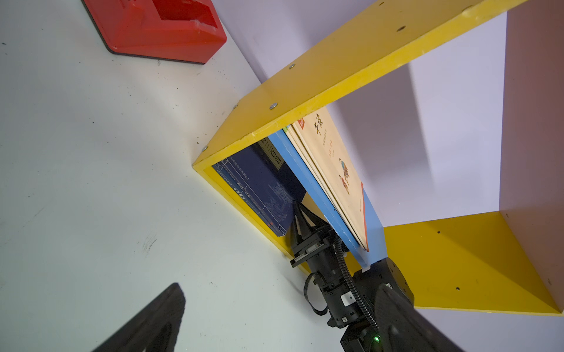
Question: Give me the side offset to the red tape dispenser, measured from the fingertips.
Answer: Left by 14.0 centimetres.

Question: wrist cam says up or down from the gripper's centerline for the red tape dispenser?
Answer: Up.

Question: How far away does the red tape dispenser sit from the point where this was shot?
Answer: 22.9 centimetres.

